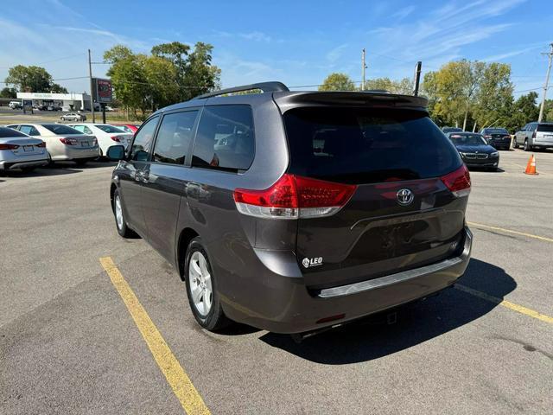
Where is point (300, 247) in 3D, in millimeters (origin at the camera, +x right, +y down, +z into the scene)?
(142, 240, 2432)

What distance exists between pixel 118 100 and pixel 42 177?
58926mm

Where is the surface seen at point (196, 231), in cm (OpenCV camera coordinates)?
(-62, 18, 314)

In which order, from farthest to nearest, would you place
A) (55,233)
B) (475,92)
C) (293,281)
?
(475,92) > (55,233) > (293,281)

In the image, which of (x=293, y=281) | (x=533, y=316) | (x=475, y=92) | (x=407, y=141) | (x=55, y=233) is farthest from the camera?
(x=475, y=92)

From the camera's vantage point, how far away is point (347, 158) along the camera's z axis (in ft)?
8.49

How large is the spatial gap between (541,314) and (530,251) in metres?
2.11

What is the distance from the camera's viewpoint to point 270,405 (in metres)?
2.44

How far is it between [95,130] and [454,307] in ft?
57.2

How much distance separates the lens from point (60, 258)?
5074 mm

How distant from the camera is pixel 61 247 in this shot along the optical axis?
5.54 meters

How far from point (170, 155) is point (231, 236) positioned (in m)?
1.60

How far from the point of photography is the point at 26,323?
135 inches

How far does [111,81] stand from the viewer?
58500mm

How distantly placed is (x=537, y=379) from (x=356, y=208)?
1.66 meters

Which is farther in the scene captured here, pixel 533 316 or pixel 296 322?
pixel 533 316

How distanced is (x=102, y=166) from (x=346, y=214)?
15801mm

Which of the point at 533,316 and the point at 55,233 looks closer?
the point at 533,316

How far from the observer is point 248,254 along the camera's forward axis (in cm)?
254

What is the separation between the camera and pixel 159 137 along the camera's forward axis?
435 centimetres

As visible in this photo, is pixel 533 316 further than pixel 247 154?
Yes

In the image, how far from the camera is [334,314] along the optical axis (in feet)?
8.30

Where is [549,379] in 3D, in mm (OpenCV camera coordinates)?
(1785, 1128, 2666)
